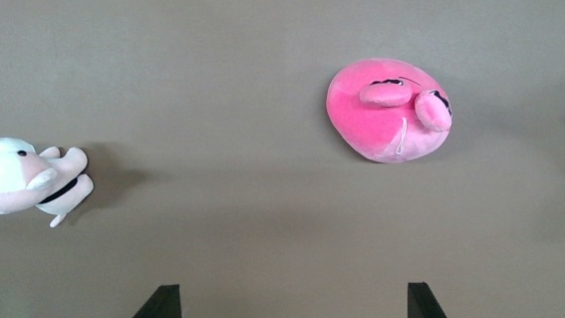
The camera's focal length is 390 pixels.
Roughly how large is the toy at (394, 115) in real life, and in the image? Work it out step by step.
Physical span: about 18.0 cm
Edge pixels: (346, 67), (430, 151)
Span in pixels = sqrt((430 - 346)^2 + (151 - 67)^2) = 119 px
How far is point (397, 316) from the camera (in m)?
0.701
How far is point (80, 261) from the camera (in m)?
0.728
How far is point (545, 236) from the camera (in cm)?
66.4
